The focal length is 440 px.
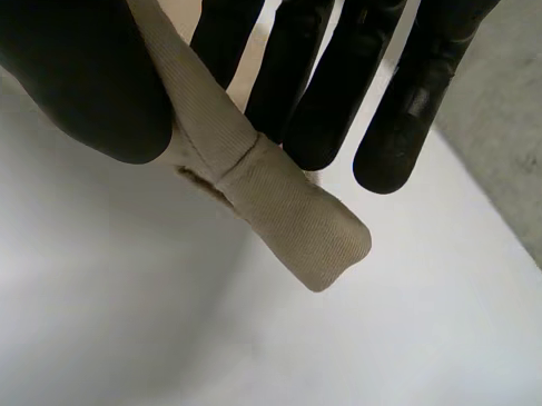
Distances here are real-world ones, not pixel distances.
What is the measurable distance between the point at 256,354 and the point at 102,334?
0.316ft

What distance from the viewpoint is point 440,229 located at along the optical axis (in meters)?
0.507

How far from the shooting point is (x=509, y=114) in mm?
614

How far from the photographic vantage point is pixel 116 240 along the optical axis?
26.5cm

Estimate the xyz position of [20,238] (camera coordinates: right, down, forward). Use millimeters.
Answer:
(-137, 20, 233)

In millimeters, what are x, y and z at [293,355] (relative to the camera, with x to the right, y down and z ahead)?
(14, 100, 295)

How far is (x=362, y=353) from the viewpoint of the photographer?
0.331 metres

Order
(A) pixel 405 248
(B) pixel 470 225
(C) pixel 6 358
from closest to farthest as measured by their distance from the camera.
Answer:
1. (C) pixel 6 358
2. (A) pixel 405 248
3. (B) pixel 470 225

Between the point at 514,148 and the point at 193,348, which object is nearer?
the point at 193,348

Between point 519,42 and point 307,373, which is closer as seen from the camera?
point 307,373

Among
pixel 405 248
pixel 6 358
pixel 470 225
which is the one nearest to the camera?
pixel 6 358

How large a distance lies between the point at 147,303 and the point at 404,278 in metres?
0.251

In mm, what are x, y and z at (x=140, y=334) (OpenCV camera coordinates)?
(-72, 73, 244)

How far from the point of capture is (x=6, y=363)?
0.201 metres

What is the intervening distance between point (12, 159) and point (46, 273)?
7.6cm

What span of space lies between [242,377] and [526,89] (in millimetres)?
551

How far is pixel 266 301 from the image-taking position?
306 mm

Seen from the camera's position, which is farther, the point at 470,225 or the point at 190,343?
the point at 470,225

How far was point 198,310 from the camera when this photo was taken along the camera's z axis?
272 mm

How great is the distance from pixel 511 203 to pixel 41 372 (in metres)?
0.625

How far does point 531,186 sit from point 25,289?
0.625 meters

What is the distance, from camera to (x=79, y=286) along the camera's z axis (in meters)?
0.237

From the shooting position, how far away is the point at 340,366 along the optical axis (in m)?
0.313
